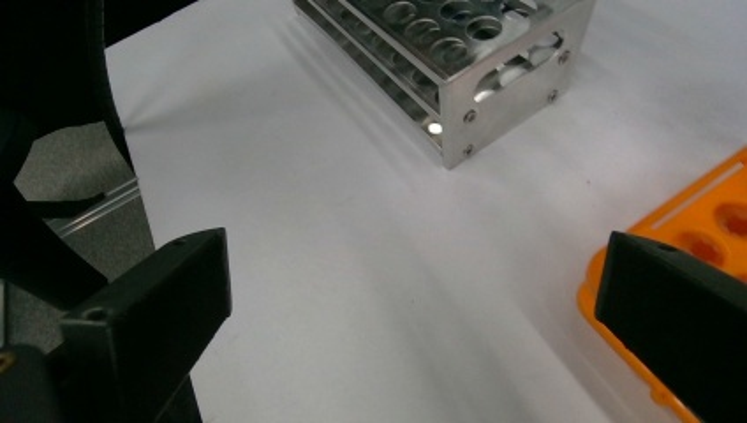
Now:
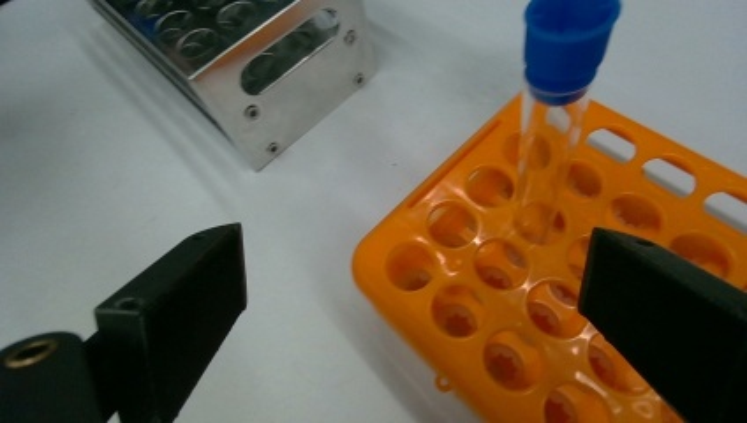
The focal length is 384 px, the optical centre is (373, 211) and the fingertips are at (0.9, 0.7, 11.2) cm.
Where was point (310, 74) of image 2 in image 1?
[522, 88]
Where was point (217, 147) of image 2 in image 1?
[408, 140]
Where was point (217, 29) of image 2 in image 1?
[465, 39]
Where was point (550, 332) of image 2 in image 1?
out of view
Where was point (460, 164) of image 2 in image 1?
[702, 195]
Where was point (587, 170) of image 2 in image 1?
out of view
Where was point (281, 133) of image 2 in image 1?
[480, 137]
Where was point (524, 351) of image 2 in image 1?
out of view
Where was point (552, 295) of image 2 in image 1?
out of view
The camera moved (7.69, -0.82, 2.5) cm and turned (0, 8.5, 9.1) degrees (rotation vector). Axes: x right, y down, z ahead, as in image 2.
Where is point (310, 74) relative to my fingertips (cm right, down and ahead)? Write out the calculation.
In image 1: (522, 88)
Lens distortion: small
Without the rotation = (522, 88) rotated by (0, -8.5, -9.1) degrees = (440, 76)
Shift in x = 440 − 310 = 130 px
Pixels from centre = 440 − 373 = 67 px
Depth = (focal length × move right − pixels from centre × move ahead) ÷ shift = (384 × 7.69 − 67 × 2.5) ÷ 130 = (2952.96 − 167.5) ÷ 130 = 2785.46 ÷ 130 = 21.4 cm
Right of the camera = (x − centre x) × depth ÷ focal length = (310 − 373) × 21.4 ÷ 384 = -3.5 cm
Down from the camera = (y − centre y) × depth ÷ focal length = (74 − 211) × 21.4 ÷ 384 = -7.6 cm
Offset = (right, down, depth) − fingertips = (-3.5, -7.6, 21.4) − (0.9, 0.7, 11.2) = (-4.4, -8.3, 10.2) cm
Is that point where the fingertips would close? no
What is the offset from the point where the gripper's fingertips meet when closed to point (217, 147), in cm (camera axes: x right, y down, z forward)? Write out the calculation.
In image 1: (408, 140)
Lens distortion: small
Without the rotation = (408, 140) rotated by (0, -8.5, -9.1) degrees = (339, 140)
Shift in x = 339 − 217 = 122 px
Pixels from centre = 339 − 373 = -34 px
Depth = (focal length × move right − pixels from centre × move ahead) ÷ shift = (384 × 7.69 − (-34) × 2.5) ÷ 122 = (2952.96 − (-85)) ÷ 122 = 3037.96 ÷ 122 = 24.9 cm
Right of the camera = (x − centre x) × depth ÷ focal length = (217 − 373) × 24.9 ÷ 384 = -10.1 cm
Down from the camera = (y − centre y) × depth ÷ focal length = (147 − 211) × 24.9 ÷ 384 = -4.1 cm
Offset = (right, down, depth) − fingertips = (-10.1, -4.1, 24.9) − (0.9, 0.7, 11.2) = (-11.0, -4.8, 13.7) cm
Is that point where the fingertips would close? no
